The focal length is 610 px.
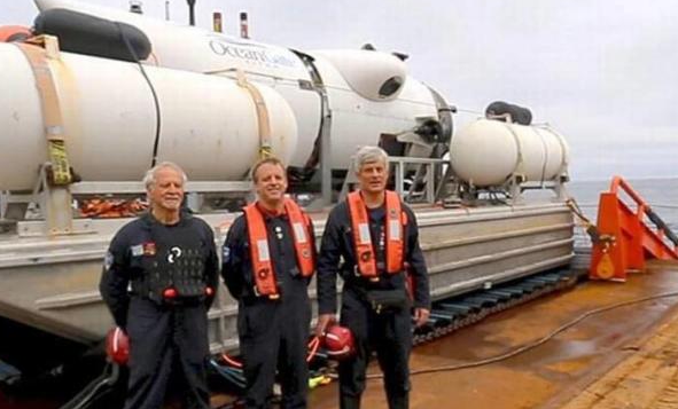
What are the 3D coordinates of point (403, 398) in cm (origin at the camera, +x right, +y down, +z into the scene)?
(32, 99, 313)

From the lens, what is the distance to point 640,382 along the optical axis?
4.14 meters

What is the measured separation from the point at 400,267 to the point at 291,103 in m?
3.16

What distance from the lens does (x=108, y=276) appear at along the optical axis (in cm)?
271

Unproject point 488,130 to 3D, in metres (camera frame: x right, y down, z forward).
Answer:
(1.80, -0.91, 7.80)

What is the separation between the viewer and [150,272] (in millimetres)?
2656

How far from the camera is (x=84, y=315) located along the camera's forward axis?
3.31m

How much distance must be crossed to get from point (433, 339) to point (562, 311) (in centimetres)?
203

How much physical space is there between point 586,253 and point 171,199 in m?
9.28

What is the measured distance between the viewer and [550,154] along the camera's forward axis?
9022 millimetres

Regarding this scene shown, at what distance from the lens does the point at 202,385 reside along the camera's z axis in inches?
110

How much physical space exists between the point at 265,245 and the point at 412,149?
5.07m

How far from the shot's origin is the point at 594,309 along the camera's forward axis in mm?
6849

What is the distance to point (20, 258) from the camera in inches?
120

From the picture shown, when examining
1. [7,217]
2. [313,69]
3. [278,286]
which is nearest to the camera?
[278,286]

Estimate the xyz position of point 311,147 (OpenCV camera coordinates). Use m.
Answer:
(-0.29, -0.58, 6.24)

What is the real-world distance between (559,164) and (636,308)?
3091mm

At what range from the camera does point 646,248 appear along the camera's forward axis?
10560mm

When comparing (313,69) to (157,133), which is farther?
(313,69)

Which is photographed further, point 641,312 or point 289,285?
point 641,312

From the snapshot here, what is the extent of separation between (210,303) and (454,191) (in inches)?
231

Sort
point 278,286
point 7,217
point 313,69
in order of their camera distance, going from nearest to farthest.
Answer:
point 278,286
point 7,217
point 313,69

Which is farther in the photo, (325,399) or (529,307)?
(529,307)
